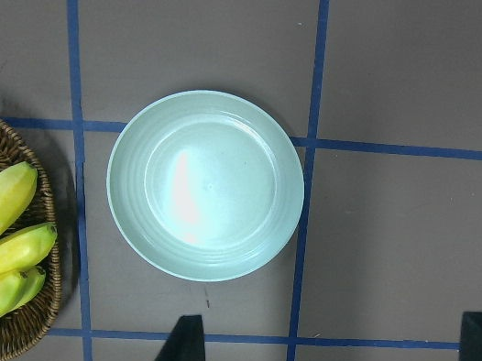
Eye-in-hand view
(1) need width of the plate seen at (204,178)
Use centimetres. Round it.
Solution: ~20cm
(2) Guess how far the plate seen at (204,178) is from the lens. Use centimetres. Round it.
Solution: ~45cm
